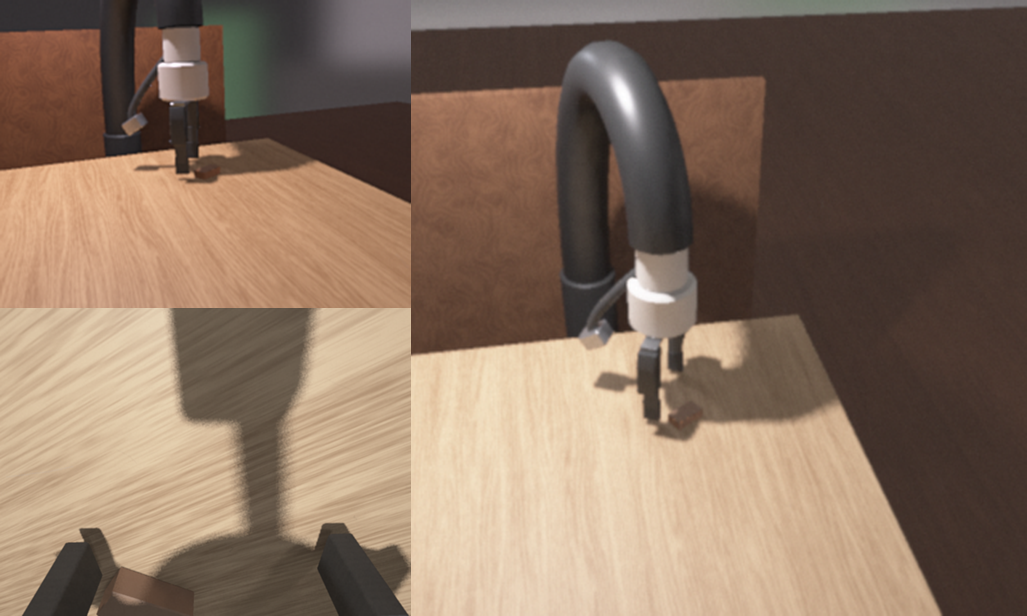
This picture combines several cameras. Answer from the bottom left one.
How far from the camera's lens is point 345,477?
0.089 m

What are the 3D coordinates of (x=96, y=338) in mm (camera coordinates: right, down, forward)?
(-30, -34, 65)

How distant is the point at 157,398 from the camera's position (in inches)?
2.90

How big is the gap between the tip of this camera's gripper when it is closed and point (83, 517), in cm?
5.6

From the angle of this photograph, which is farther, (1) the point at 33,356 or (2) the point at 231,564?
(2) the point at 231,564

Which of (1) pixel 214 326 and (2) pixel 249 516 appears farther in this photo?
(2) pixel 249 516

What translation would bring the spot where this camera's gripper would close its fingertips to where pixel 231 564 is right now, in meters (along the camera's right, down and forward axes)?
(0.011, 0.011, 0.017)

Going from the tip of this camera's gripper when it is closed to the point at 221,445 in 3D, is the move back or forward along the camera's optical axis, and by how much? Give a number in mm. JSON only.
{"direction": "back", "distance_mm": 18}

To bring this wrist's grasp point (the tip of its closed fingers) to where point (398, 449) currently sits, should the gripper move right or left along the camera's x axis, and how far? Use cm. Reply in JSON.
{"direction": "right", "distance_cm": 6.6}

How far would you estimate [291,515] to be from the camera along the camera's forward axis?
100 mm

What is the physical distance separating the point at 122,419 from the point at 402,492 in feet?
0.356

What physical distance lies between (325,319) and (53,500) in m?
0.113

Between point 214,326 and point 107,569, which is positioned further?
point 107,569

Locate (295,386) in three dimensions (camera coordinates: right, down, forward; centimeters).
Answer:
(2.7, -2.3, 7.2)

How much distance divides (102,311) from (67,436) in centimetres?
4.1

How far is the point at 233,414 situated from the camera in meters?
0.076

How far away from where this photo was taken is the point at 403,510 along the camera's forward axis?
98mm

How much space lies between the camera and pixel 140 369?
0.069m

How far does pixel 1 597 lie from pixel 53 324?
153 millimetres

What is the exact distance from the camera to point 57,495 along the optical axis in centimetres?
9.4

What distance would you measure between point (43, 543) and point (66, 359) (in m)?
0.087

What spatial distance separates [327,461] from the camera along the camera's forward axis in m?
0.086

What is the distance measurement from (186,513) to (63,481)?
4.9 cm

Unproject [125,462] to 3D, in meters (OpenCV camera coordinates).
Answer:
(-0.029, 0.000, 0.086)

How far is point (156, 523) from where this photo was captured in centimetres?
10.3
